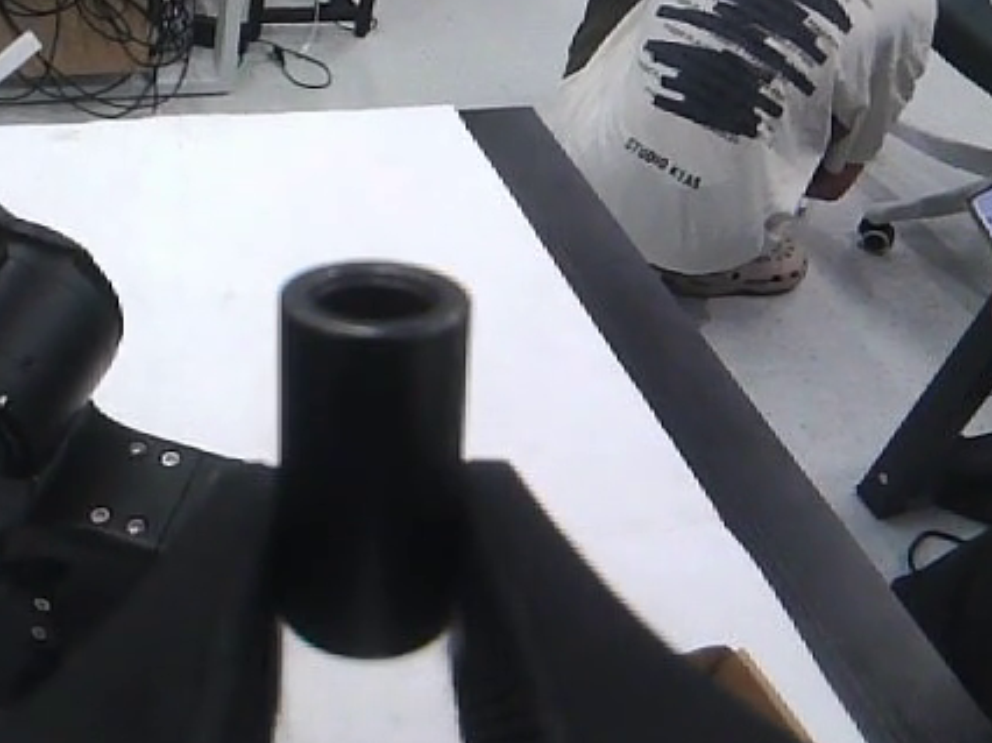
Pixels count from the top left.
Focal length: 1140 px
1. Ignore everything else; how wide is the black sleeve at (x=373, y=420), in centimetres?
1.7 centimetres
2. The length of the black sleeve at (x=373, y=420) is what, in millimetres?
Around 37 millimetres long.
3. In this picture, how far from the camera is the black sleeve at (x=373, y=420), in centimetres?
It's 10.1 centimetres away.
